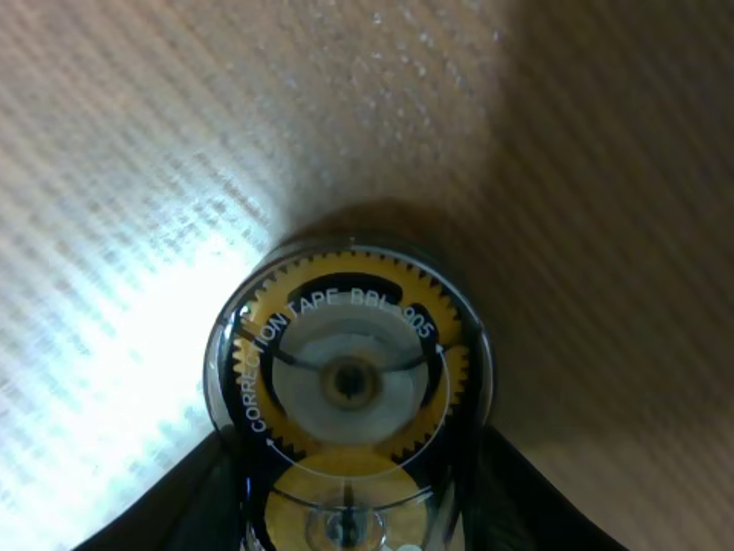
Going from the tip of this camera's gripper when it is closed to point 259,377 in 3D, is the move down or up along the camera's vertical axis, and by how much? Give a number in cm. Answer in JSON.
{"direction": "up", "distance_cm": 1.8}

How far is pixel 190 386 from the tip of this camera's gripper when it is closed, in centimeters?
3.3

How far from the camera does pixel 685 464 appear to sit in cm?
10.6

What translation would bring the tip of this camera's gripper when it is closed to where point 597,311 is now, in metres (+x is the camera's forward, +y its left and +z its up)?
(0.002, -0.049, 0.027)

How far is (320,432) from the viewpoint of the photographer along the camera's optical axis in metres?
0.08

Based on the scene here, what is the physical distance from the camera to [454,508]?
0.08 metres

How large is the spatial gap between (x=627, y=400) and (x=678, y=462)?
0.02m

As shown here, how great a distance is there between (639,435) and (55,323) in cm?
12.1

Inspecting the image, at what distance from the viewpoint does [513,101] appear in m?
0.09

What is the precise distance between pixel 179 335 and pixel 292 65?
0.06 metres

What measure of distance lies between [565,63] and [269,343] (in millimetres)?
68

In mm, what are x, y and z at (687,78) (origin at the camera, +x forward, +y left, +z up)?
(87, -55, 34)

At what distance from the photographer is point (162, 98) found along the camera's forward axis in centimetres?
8.6

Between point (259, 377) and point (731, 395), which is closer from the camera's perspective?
point (259, 377)

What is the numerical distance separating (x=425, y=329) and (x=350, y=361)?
1.3 cm

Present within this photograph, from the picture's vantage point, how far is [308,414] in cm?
7.9

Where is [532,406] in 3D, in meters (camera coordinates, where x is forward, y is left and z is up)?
(0.102, -0.033, -0.026)

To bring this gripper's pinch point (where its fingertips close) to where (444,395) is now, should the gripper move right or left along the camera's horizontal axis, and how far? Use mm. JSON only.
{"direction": "right", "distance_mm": 17}

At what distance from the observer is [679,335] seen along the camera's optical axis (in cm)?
9.8

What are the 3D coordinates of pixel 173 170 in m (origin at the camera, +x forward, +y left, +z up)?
(0.089, 0.035, 0.019)

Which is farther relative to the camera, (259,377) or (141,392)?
(141,392)

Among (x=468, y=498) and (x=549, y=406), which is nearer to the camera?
(x=468, y=498)

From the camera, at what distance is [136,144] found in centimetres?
8.8

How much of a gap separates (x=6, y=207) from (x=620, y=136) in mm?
113

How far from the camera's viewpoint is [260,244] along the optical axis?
93 millimetres
